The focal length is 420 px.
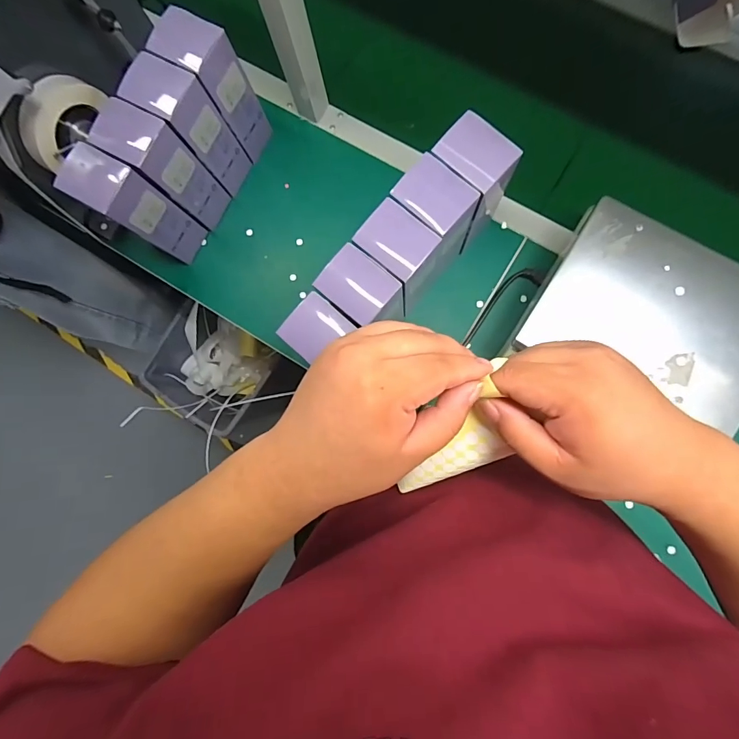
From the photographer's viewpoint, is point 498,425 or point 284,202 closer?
point 498,425

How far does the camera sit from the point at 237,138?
61.8 centimetres

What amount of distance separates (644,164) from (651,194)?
0.048 m

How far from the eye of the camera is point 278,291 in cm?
66.2

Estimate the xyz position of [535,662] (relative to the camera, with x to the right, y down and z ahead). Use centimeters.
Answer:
(8.3, 14.6, 21.1)

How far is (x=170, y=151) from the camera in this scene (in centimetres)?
52.3

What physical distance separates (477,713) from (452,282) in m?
0.536

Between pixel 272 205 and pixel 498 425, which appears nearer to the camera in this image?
pixel 498 425

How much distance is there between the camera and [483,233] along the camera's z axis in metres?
0.637

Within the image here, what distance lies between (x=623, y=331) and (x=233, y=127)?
60.5 cm

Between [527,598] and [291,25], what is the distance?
2.131 feet

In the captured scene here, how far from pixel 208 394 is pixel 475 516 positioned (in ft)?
3.022

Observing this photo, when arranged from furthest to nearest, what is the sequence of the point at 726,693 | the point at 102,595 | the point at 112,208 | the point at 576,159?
the point at 576,159 > the point at 112,208 > the point at 102,595 > the point at 726,693

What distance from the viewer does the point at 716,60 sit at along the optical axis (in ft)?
2.167

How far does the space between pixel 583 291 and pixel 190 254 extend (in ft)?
1.910

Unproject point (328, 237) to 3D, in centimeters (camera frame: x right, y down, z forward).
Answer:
(-6.6, -21.4, 67.1)

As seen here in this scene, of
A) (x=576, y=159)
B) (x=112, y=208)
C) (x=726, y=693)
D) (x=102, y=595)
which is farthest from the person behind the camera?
(x=576, y=159)

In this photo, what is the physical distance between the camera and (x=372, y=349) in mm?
220

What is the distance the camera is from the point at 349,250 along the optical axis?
46.5 centimetres

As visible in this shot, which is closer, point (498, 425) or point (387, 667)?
point (387, 667)

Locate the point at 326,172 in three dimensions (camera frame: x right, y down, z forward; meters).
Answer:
(-0.069, -0.323, 0.677)

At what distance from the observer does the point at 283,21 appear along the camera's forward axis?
504 mm

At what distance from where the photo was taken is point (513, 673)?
8.09 inches
